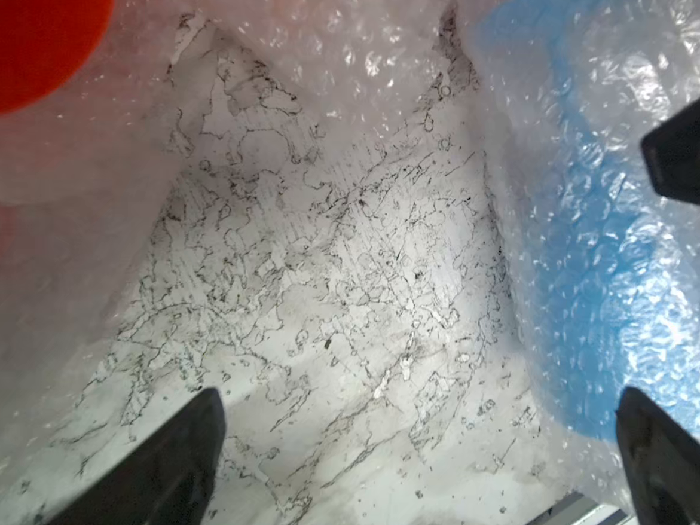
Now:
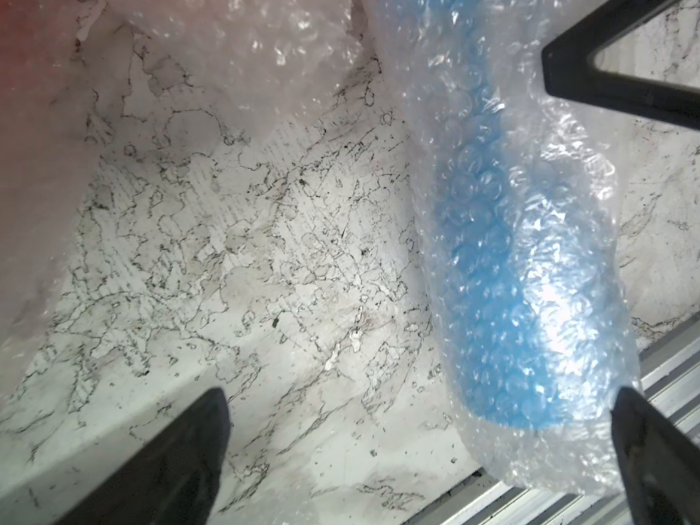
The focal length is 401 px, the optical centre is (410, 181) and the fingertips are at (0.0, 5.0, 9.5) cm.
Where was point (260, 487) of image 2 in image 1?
[301, 523]
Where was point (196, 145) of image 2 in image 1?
[265, 163]
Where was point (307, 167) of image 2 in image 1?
[367, 188]
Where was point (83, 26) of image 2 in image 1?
[176, 50]
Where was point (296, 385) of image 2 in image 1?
[344, 412]
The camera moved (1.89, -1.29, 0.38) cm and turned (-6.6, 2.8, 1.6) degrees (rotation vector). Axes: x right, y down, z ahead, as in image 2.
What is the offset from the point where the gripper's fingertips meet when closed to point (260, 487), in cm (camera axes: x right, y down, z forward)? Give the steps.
Match in image 1: (301, 523)
Lens distortion: small
Corrected for the turn = (301, 523) rotated by (6.6, -2.8, -1.6) degrees = (298, 457)
Parallax in x = 298 - 260 = 38 px
Pixels from centre = 298 - 410 = -112 px
Depth = (focal length * move right - pixels from centre * move ahead) / parallax = (401 * 1.89 - (-112) * 0.38) / 38 = (757.89 - (-42.56)) / 38 = 800.45 / 38 = 21.1 cm
Right of the camera: about -8.0 cm
Down from the camera: about 15.1 cm
From the fingertips = (right, down, depth) - fingertips = (-8.0, 15.1, 21.1) - (0.0, 5.0, 9.5) = (-8.0, 10.1, 11.6) cm
If I closed now, would that point be between the fingertips? no
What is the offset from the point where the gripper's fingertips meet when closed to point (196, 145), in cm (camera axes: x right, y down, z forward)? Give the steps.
Match in image 1: (265, 163)
Lens distortion: small
Corrected for the turn = (265, 163) rotated by (6.6, -2.8, -1.6) degrees = (239, 120)
Parallax in x = 239 - 196 = 43 px
Pixels from centre = 239 - 410 = -171 px
Depth = (focal length * move right - pixels from centre * move ahead) / parallax = (401 * 1.89 - (-171) * 0.38) / 43 = (757.89 - (-64.98)) / 43 = 822.87 / 43 = 19.1 cm
Right of the camera: about -10.3 cm
Down from the camera: about -1.6 cm
From the fingertips = (right, down, depth) - fingertips = (-10.3, -1.6, 19.1) - (0.0, 5.0, 9.5) = (-10.3, -6.6, 9.6) cm
If I closed now, would that point be between the fingertips? no
